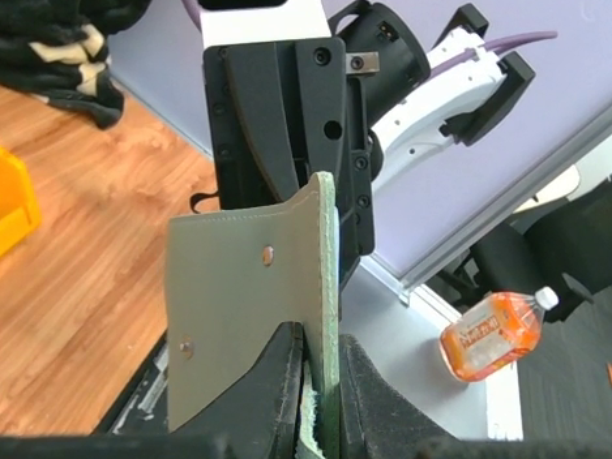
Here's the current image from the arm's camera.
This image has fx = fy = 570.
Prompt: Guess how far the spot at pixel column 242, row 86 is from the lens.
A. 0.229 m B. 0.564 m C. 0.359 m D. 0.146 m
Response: A

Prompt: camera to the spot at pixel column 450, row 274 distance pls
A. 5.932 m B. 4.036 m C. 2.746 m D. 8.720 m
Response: C

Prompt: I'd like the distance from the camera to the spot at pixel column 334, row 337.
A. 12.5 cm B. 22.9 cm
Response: A

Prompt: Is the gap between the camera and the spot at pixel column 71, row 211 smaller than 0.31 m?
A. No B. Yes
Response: A

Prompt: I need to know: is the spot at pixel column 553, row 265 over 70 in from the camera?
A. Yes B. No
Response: A

